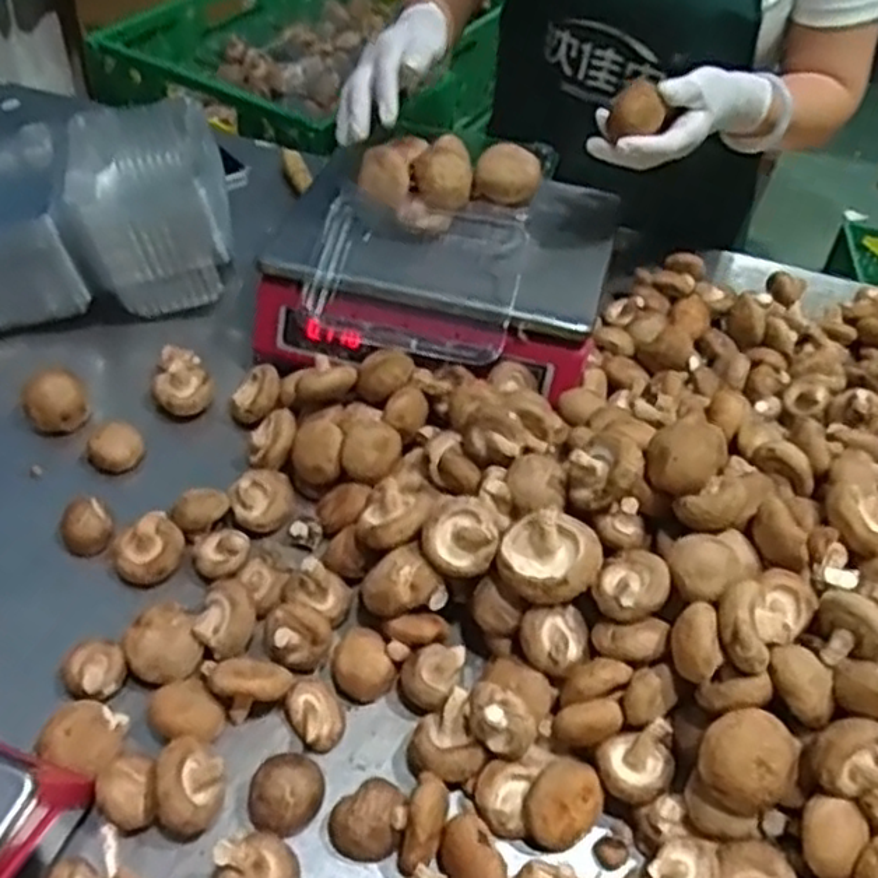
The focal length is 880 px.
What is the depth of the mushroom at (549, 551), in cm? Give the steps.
Endpoints: (495, 557), (603, 556)
Actual span ≈ 7.1 cm
Apparent span = sqrt((603 - 495)^2 + (557 - 556)^2) = 108 px
Depth = focal length * actual span / apparent span = 880 * 7.1 / 108 = 57.9 cm
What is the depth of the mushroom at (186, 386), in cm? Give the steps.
Endpoints: (182, 347), (182, 418)
Actual span ≈ 6.3 cm
Apparent span = 418 - 347 = 71 px
Depth = focal length * actual span / apparent span = 880 * 6.3 / 71 = 78.1 cm
